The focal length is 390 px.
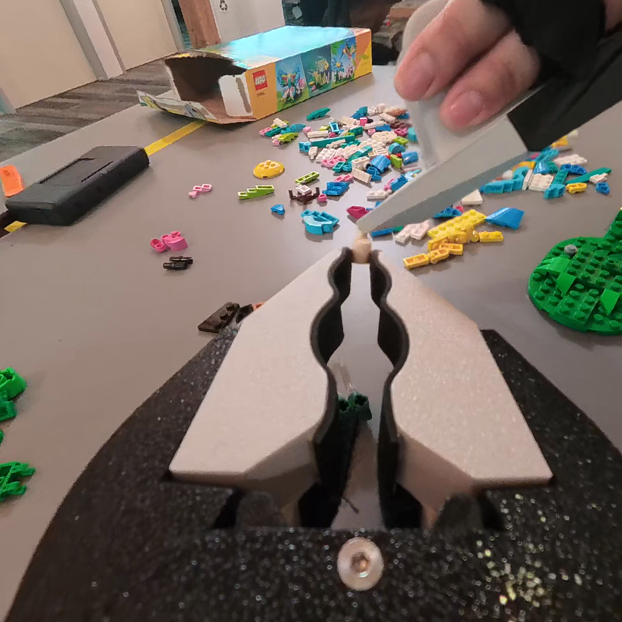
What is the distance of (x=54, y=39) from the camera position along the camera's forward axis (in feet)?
11.794

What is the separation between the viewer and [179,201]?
37.7 centimetres

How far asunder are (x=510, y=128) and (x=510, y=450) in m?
0.099

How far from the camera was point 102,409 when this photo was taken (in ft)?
0.712

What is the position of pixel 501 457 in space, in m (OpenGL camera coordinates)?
(0.033, -0.025, -0.064)

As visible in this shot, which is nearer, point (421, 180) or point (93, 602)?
point (93, 602)

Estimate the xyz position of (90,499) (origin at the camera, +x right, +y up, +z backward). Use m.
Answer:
(-0.033, -0.029, -0.066)

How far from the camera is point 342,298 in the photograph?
0.125m

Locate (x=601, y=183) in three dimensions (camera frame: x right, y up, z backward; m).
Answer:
(0.242, 0.106, -0.289)

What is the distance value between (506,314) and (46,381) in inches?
10.31

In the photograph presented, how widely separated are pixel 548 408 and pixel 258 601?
59 mm

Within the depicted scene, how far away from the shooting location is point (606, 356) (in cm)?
18.5

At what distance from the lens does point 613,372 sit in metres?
0.179

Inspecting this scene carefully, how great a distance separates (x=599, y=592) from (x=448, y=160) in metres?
0.117

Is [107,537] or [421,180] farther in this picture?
[421,180]

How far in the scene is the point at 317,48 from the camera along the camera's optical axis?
534 millimetres

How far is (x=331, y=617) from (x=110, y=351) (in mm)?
232

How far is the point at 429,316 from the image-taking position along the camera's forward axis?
0.317 ft

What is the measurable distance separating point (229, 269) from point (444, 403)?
234mm

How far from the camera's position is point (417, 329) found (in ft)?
0.304
